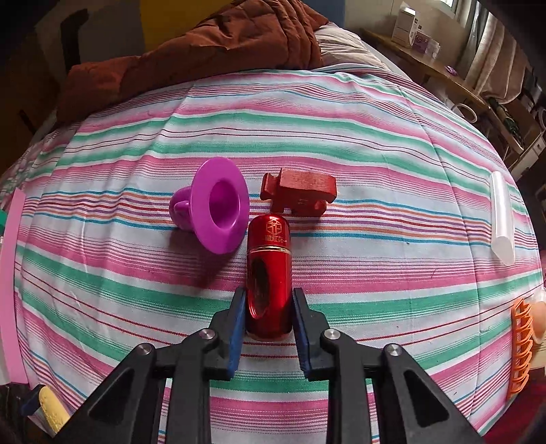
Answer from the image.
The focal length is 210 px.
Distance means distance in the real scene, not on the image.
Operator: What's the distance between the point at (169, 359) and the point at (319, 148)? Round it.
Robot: The distance of the point at (169, 359) from the point at (319, 148) is about 0.19 meters.
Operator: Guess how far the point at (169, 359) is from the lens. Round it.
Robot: Along the camera's viewing axis, the point at (169, 359) is 0.07 meters out.
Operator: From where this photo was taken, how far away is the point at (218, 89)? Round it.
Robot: In camera coordinates, the point at (218, 89) has a depth of 0.21 meters.
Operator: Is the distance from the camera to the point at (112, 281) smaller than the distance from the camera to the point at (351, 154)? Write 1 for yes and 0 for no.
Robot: 1
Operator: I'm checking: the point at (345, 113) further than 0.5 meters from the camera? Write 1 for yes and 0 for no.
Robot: 0
